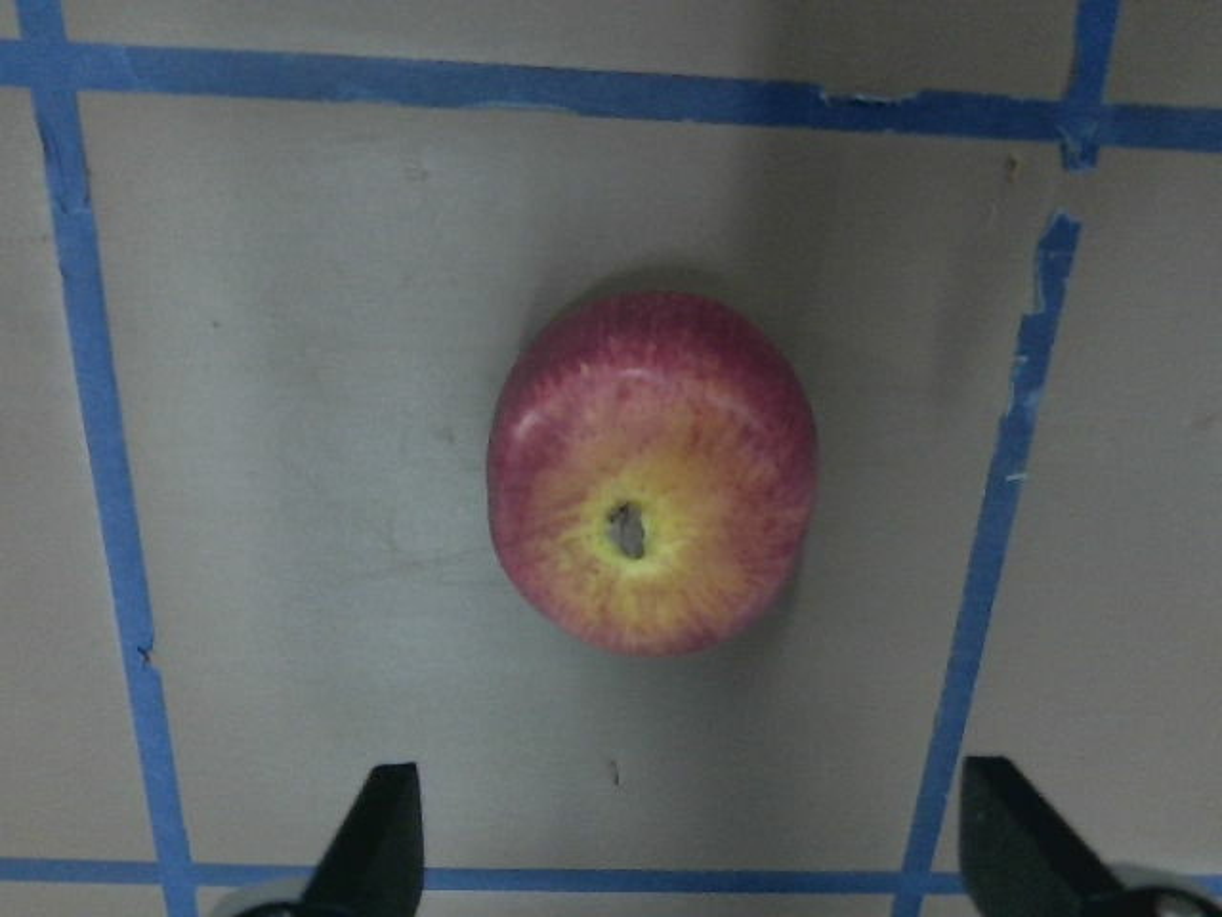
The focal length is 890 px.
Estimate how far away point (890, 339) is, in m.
0.226
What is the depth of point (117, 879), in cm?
28.4
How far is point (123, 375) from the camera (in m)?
0.223
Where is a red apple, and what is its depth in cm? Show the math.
Location: (652, 447)
Edge pixels: (487, 473), (816, 473)
Size in pixels = 816 - 487 = 329 px
Physical size ≈ 6.8 cm
Distance from the camera = focal length * physical size / size in pixels = 890 * 6.8 / 329 = 18.4 cm
